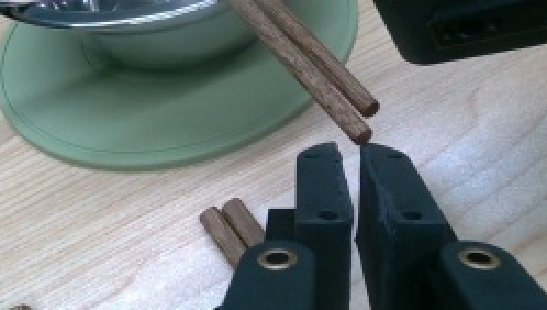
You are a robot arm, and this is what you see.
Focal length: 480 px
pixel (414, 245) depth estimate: 6.4 centimeters.
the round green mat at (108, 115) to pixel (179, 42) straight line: 4.1 centimeters.
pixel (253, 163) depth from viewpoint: 16.8 centimeters.
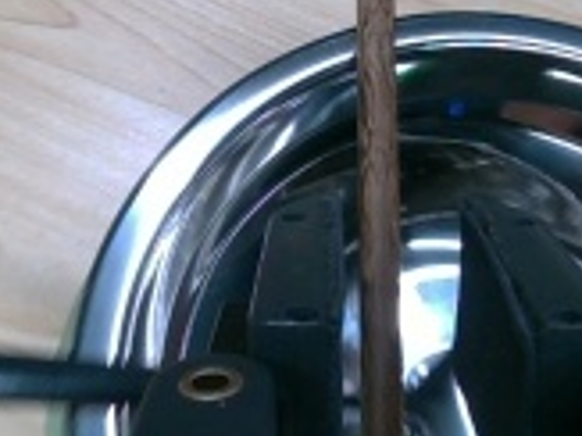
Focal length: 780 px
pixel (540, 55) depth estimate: 14.8 centimeters.
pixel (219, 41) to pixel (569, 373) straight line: 16.0 centimeters.
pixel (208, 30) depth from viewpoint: 21.2 centimeters.
